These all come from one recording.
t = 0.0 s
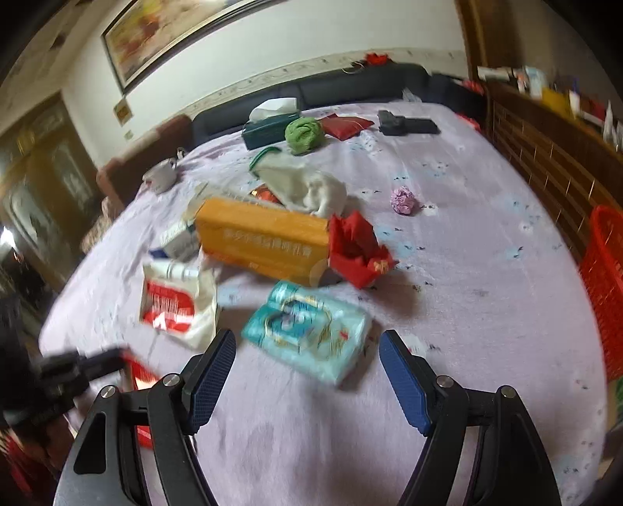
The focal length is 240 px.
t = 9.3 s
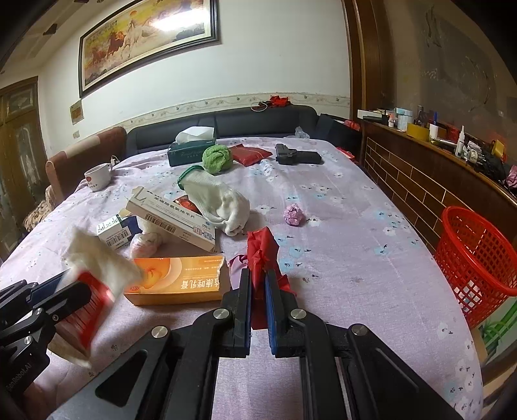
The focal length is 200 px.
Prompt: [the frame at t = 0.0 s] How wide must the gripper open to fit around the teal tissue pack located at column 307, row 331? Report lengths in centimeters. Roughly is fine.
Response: 5 centimetres

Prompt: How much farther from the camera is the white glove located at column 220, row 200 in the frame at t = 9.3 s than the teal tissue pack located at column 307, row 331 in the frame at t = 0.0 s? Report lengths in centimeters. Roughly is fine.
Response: 9 centimetres

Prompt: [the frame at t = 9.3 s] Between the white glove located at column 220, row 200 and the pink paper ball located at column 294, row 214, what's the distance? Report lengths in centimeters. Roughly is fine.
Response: 10 centimetres

